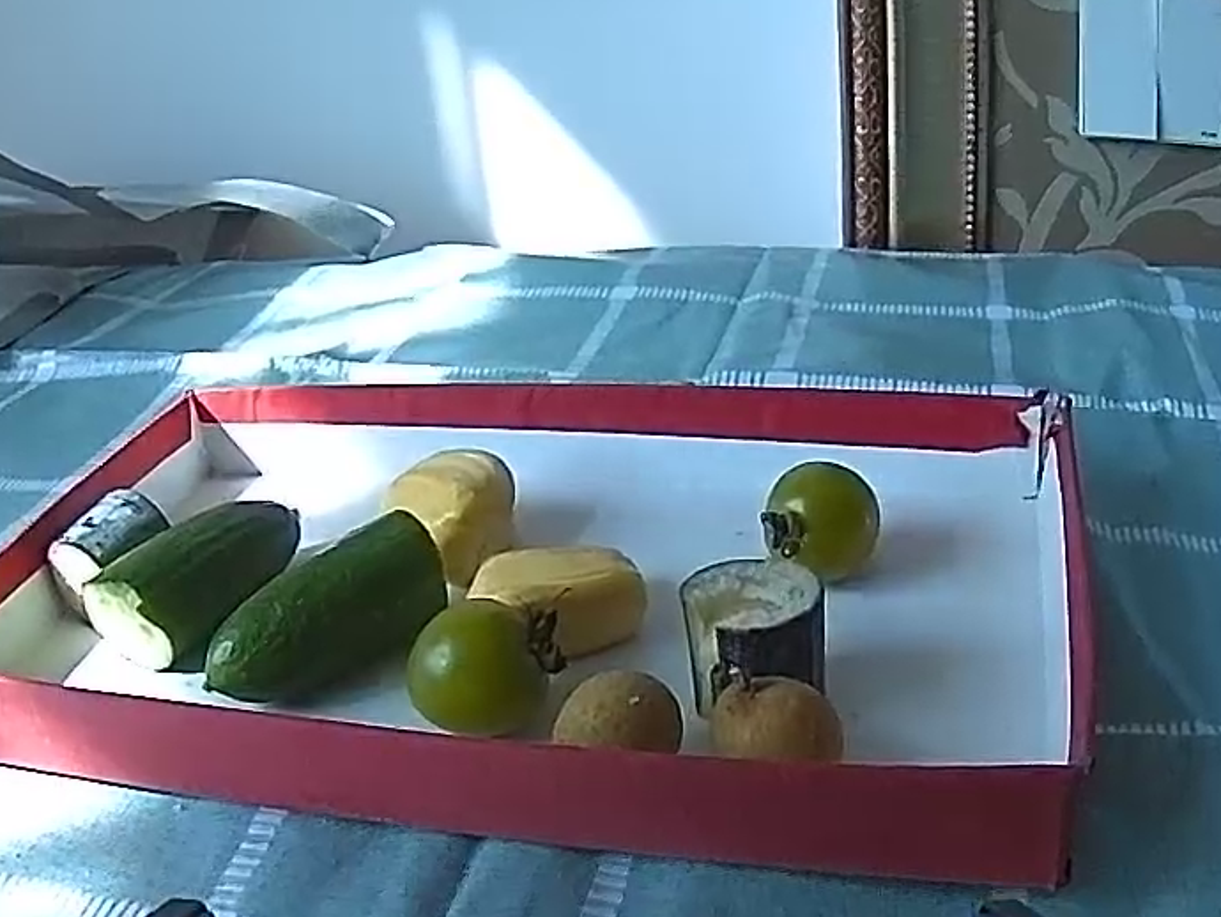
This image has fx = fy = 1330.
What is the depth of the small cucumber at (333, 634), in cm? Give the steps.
Real size ≈ 3.4 cm
Edges: (293, 565), (357, 674)
Size in the image = √((357 − 293)² + (674 − 565)²) = 126 px
Distance from the camera = focal length × real size / size in the image = 1330 × 3.4 / 126 = 35.9 cm
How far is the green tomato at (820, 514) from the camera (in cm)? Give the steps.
Real size ≈ 3.4 cm
Edges: (774, 488), (875, 546)
Size in the image = √((875 − 774)² + (546 − 488)²) = 116 px
Distance from the camera = focal length × real size / size in the image = 1330 × 3.4 / 116 = 39.0 cm
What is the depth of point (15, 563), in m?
0.39
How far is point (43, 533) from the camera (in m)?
0.41
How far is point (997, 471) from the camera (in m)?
0.42
